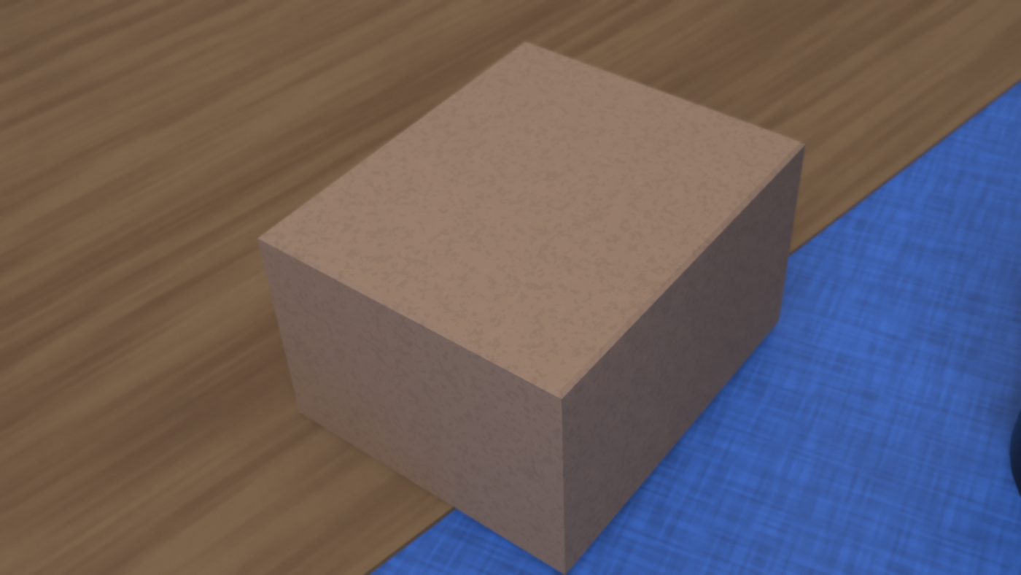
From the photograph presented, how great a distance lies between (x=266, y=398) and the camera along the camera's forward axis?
251 millimetres

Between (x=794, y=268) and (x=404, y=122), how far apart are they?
11.2 centimetres

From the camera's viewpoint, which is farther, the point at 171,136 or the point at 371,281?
the point at 171,136

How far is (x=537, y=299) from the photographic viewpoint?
0.653 feet

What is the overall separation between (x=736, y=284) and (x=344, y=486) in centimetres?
8.4

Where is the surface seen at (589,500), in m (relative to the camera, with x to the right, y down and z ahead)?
(0.014, 0.037, 0.210)

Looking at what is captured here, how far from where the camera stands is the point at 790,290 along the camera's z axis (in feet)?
0.886

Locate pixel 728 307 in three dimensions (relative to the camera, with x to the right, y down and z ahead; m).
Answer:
(0.042, 0.004, 0.230)

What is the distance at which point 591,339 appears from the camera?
0.192 meters

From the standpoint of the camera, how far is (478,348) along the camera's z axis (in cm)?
19.1

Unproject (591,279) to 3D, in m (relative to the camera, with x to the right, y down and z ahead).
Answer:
(0.014, -0.001, 0.202)

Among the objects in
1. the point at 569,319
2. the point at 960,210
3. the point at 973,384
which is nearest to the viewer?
the point at 569,319

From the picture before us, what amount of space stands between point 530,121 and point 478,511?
76mm

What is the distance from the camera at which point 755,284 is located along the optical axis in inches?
9.35

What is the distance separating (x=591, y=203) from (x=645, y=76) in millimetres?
127

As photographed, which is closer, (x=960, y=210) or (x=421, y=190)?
(x=421, y=190)

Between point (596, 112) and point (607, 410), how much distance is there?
6.7 cm

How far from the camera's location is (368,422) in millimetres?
230

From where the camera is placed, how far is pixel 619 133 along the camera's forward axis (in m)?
0.232

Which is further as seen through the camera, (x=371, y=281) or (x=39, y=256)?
(x=39, y=256)

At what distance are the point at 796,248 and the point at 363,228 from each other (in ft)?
0.368

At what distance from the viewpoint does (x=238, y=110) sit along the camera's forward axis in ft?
1.084

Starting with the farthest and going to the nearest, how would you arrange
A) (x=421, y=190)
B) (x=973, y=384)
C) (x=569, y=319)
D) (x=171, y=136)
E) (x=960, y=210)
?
(x=171, y=136) > (x=960, y=210) > (x=973, y=384) > (x=421, y=190) > (x=569, y=319)
